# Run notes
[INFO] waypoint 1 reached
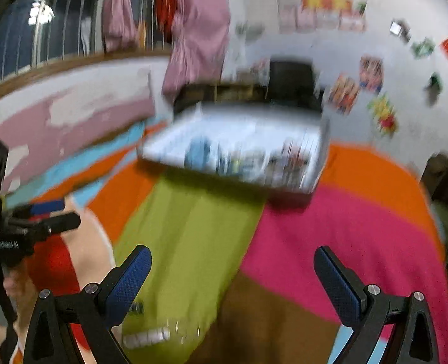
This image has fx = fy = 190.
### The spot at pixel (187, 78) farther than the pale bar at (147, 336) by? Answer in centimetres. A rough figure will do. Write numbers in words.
One hundred four centimetres.

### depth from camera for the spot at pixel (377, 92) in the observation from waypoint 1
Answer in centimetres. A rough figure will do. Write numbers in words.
One hundred twenty-nine centimetres.

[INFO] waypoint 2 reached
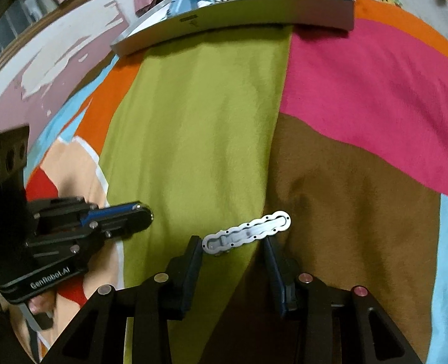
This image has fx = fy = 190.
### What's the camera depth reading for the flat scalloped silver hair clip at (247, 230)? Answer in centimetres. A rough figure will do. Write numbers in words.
Eleven centimetres.

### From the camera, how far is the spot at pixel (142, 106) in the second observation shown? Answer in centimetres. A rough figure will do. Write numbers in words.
Nineteen centimetres.

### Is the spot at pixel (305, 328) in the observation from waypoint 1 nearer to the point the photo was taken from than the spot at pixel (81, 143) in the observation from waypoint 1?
Yes.

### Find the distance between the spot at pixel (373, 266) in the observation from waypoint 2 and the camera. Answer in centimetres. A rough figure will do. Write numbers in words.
Seven centimetres.

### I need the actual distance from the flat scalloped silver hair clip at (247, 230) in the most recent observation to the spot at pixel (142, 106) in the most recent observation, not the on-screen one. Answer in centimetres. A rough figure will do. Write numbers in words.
Seventeen centimetres.

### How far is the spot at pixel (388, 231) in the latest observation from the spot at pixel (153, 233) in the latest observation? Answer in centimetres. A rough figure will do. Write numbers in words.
Sixteen centimetres.

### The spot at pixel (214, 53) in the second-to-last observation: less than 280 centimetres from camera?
Yes.

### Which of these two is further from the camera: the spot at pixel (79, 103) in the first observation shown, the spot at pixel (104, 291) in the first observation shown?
The spot at pixel (79, 103) in the first observation shown.

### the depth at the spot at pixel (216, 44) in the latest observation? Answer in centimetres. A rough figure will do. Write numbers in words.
Sixteen centimetres.

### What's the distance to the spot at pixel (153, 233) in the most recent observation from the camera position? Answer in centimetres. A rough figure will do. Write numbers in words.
Thirteen centimetres.

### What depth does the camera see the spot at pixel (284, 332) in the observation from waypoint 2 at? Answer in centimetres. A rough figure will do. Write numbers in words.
Seven centimetres.

